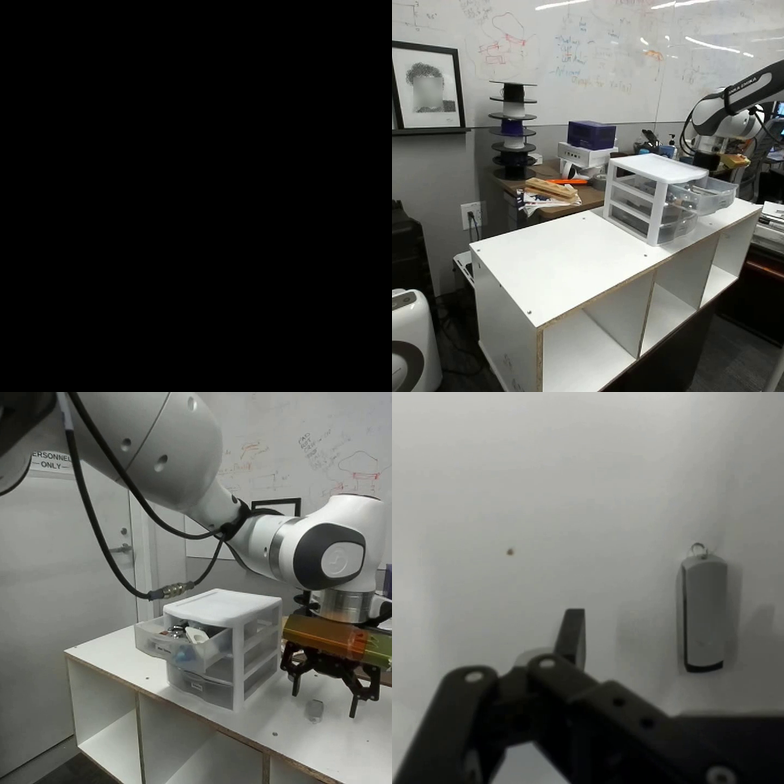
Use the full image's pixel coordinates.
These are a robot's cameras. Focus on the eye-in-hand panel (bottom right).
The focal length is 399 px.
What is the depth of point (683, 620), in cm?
17.4
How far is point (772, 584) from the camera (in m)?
0.176
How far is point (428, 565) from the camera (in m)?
0.159
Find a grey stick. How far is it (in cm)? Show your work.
Pixel: (705, 612)
Opposite edges: (701, 543), (703, 672)
Size in the image = √((703 − 701)² + (672 − 543)²) = 129 px
Physical size ≈ 5.8 cm
Distance from the camera = focal length × physical size / size in the image = 399 × 5.8 / 129 = 17.9 cm
